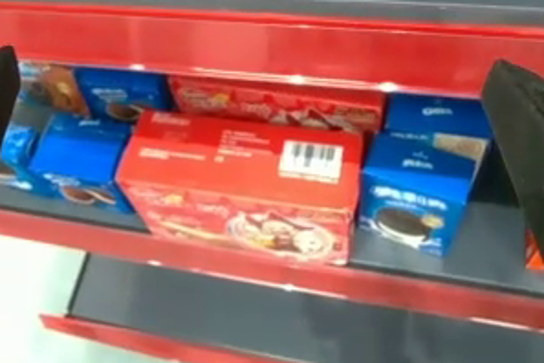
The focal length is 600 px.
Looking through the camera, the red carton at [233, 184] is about five hundred eighty-seven millimetres away.
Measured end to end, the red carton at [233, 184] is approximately two hundred thirty-nine millimetres.
